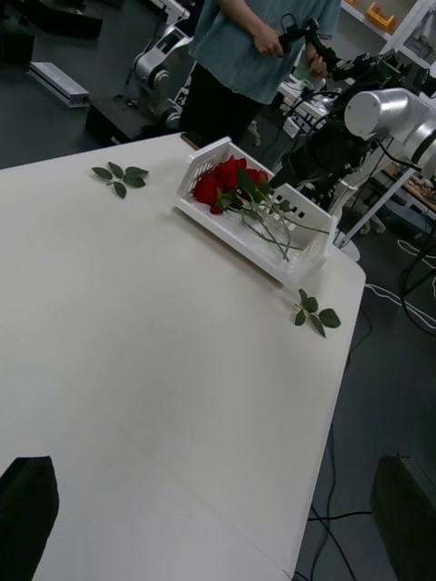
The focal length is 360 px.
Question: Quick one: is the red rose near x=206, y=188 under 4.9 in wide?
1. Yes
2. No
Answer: 1

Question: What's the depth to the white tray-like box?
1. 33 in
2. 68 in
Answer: 1

